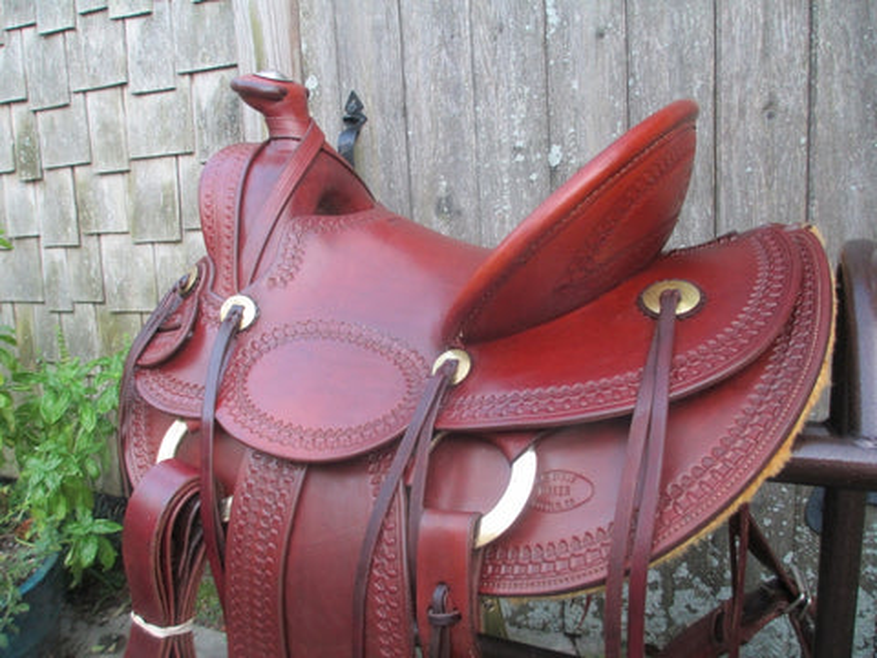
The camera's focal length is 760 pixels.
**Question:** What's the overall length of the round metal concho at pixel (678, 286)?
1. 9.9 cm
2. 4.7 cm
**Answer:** 2.

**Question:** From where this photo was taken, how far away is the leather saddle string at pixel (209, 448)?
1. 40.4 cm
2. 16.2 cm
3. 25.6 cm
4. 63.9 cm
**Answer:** 4.

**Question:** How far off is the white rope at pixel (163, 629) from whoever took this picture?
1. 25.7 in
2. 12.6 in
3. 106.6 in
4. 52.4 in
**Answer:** 1.

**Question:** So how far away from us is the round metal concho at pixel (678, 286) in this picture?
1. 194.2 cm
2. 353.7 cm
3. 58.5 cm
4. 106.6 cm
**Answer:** 3.

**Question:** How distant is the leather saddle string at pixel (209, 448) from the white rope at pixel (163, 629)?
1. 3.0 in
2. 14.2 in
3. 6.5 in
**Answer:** 3.

